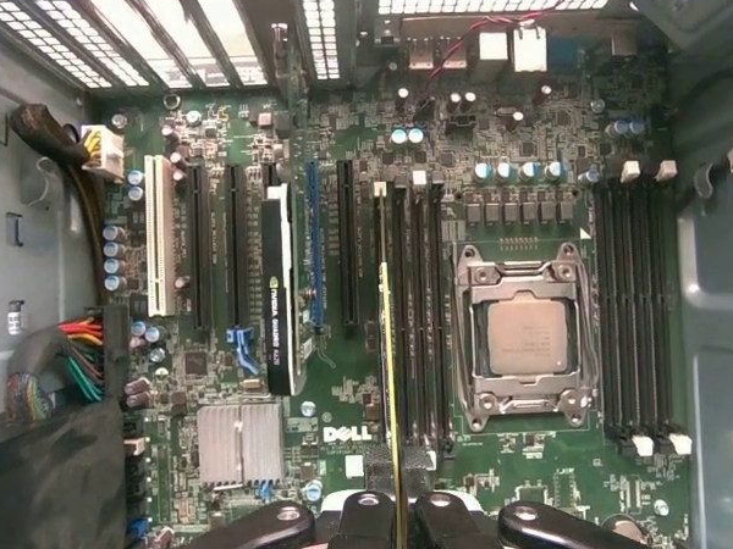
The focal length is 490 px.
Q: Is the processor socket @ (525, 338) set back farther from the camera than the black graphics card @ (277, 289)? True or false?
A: true
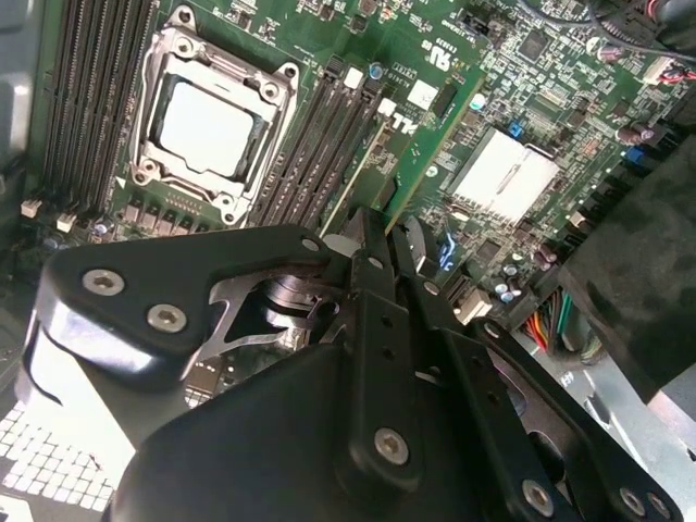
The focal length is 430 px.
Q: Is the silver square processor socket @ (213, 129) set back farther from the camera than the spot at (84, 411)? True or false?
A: true
